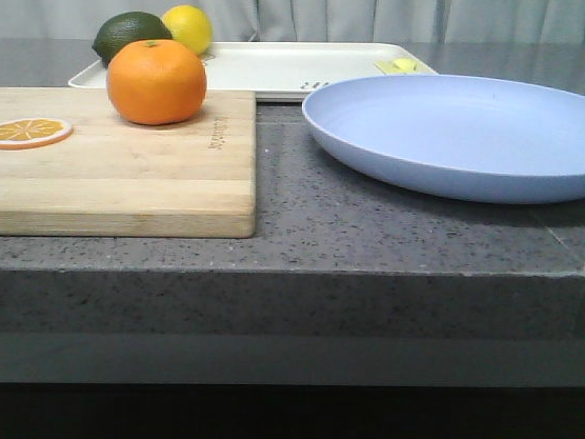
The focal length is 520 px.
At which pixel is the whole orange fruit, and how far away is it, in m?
(150, 82), 0.356 m
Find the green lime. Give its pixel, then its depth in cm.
(120, 30), 58.5 cm
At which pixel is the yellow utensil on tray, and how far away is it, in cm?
(399, 65), 60.4 cm
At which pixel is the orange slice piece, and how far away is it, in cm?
(14, 134), 35.8 cm
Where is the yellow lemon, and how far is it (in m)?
(188, 25), 0.641 m
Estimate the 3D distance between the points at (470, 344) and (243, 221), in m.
0.144
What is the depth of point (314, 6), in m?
0.804
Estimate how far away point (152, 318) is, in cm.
25.5
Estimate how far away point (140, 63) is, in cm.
35.7
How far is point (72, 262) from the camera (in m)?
0.246
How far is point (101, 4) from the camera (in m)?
0.835
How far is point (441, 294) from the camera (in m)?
0.248
